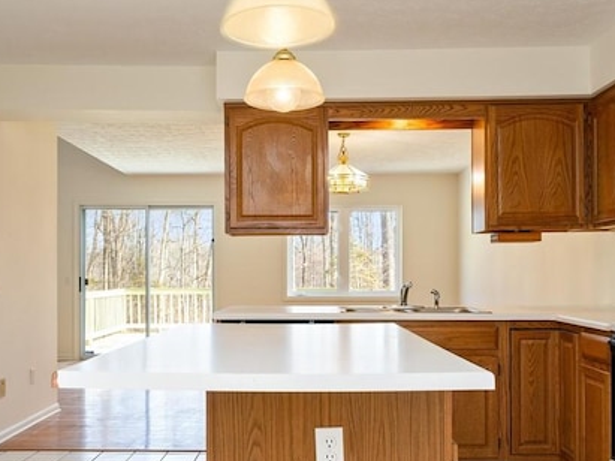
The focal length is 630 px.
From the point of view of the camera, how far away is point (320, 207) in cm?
362

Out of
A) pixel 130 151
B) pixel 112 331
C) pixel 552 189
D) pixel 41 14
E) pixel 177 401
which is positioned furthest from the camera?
pixel 112 331

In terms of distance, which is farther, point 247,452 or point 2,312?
point 2,312

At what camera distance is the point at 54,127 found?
4.84 m

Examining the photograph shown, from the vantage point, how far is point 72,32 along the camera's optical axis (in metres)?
3.27

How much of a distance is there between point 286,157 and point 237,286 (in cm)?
418

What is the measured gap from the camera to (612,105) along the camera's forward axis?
3409 millimetres

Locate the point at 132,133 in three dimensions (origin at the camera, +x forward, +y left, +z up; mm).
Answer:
(5499, 1540, 845)

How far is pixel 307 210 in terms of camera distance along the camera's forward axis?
11.9 feet

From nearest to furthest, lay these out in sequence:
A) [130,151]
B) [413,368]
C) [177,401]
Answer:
[413,368]
[177,401]
[130,151]

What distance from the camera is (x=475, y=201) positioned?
3937 millimetres

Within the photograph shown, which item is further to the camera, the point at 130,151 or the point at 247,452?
the point at 130,151

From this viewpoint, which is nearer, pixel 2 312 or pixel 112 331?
pixel 2 312

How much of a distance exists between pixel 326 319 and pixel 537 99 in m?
1.75

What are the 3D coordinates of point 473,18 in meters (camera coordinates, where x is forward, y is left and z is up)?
(3.18, -0.82, 1.05)

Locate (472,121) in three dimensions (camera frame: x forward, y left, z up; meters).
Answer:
(3.80, -0.98, 0.64)

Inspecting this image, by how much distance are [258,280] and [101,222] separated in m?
2.08

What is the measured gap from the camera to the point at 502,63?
3.62m

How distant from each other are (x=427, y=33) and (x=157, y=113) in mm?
1669

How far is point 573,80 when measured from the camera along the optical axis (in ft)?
11.8

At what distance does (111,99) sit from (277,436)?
2.77m

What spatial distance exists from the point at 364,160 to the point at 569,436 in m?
4.11

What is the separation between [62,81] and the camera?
3833 mm
